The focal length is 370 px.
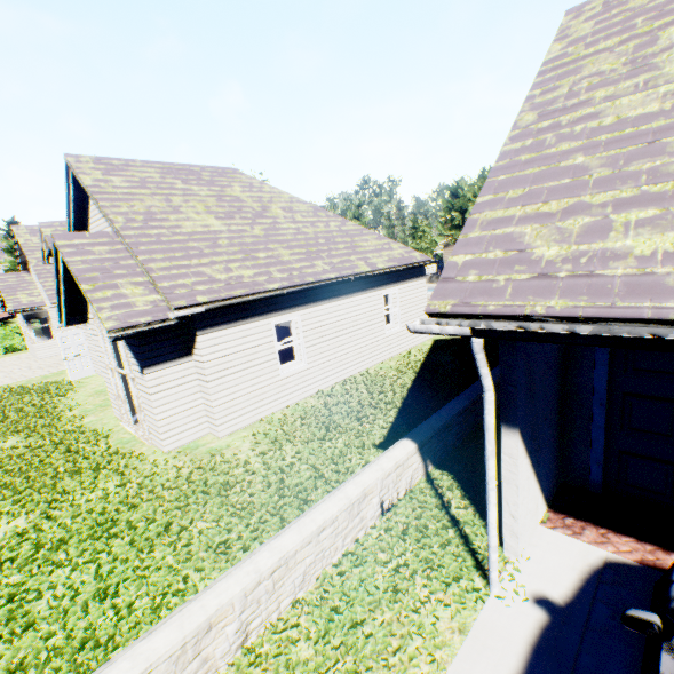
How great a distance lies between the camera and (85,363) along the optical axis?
1726 cm

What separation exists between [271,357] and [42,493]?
18.7ft

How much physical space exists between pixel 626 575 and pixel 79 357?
2001 cm

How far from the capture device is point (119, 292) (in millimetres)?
8191

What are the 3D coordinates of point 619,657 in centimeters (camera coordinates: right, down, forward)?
(278, 315, 352)

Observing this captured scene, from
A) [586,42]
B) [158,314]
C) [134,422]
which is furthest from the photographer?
[134,422]

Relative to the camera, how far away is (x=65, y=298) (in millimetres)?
10057

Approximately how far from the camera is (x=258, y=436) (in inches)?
360

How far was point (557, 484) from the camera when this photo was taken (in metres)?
5.94

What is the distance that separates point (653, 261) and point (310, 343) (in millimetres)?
9031

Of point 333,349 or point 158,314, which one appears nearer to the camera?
point 158,314

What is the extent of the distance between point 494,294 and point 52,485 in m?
9.58

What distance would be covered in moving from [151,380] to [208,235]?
4421 mm

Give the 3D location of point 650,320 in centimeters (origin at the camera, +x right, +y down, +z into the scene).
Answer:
(230, -12, 265)

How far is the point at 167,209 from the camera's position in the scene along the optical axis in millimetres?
10677

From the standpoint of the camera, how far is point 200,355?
8.84 metres

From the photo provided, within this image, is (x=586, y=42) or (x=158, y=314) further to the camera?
(x=158, y=314)

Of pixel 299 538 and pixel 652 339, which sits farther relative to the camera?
pixel 299 538

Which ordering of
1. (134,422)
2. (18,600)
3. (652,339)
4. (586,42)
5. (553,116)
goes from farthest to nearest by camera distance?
(134,422), (586,42), (18,600), (553,116), (652,339)

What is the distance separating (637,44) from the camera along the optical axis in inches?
188

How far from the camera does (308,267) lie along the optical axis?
11.2 metres

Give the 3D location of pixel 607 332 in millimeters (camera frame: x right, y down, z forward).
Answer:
(2140, -35, 2864)

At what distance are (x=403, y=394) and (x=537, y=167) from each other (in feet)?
23.4
